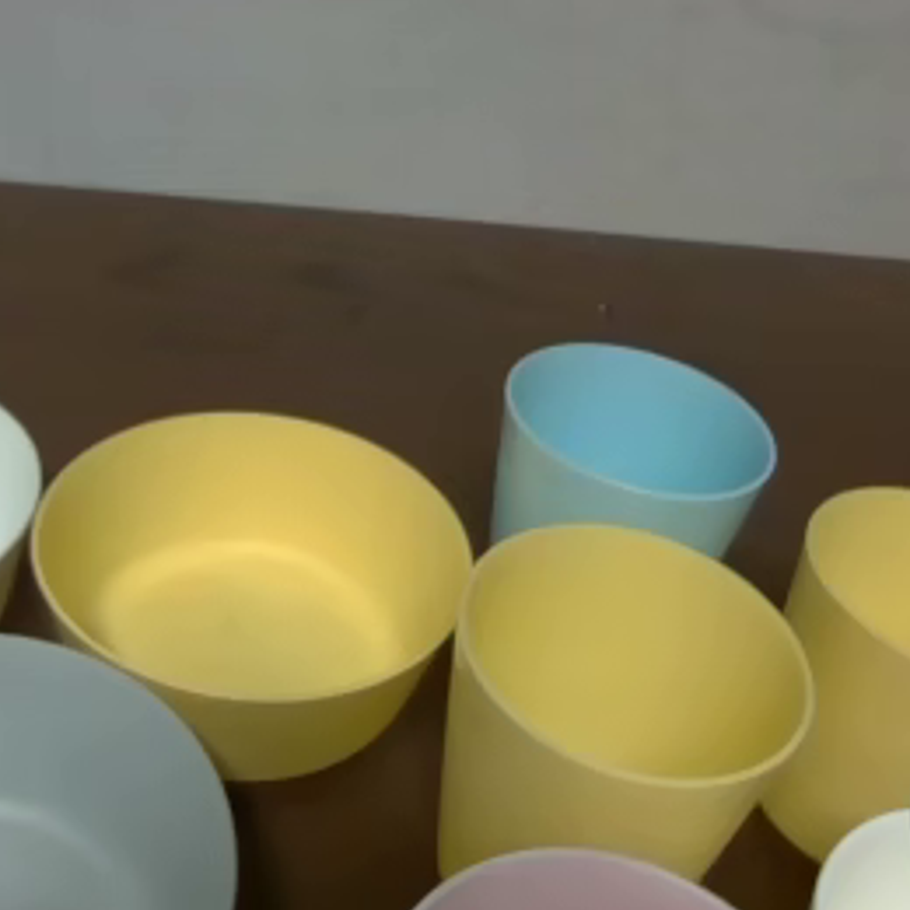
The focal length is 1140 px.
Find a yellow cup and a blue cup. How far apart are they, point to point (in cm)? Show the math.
Yellow cup: at (631, 687), depth ~ 28.2 cm
Blue cup: at (638, 446), depth ~ 35.3 cm
Difference in the image plane ~ 5.8 cm
Depth difference = 35.3 - 28.2 = 7.1 cm
Straight-line distance = sqrt(difference in the image plane**2 + depth difference**2) = sqrt(5.8**2 + 7.1**2) = 9.2 cm
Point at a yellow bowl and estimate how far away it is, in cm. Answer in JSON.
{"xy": [250, 551], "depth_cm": 36.6}
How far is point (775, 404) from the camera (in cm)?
50.6
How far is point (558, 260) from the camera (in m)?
0.604
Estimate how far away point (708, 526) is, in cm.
29.1
